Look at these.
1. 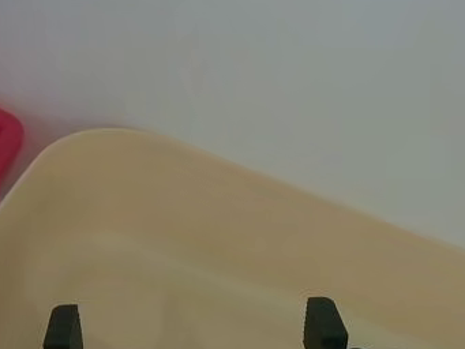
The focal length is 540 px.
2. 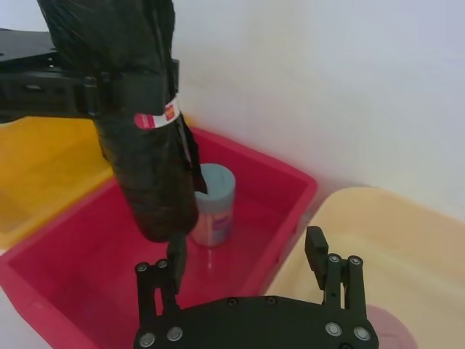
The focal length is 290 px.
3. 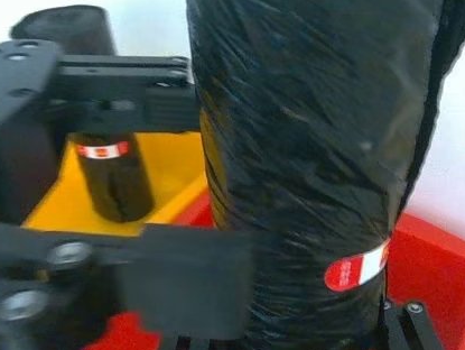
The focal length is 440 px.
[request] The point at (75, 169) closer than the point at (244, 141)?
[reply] No
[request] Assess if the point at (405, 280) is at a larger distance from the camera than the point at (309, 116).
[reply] Yes
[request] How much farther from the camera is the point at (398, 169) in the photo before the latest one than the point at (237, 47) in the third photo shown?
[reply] 0.194 m
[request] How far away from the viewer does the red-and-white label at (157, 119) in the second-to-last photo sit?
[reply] 0.147 m
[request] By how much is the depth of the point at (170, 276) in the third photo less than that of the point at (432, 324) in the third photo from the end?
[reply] 0.245 m
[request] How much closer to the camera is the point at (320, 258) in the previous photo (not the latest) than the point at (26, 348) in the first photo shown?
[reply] 0.088 m
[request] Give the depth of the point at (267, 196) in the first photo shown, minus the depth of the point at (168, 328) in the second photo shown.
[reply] 0.183 m
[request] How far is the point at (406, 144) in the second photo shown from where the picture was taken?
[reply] 0.251 m
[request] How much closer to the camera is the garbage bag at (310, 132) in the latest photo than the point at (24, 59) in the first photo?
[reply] 0.182 m
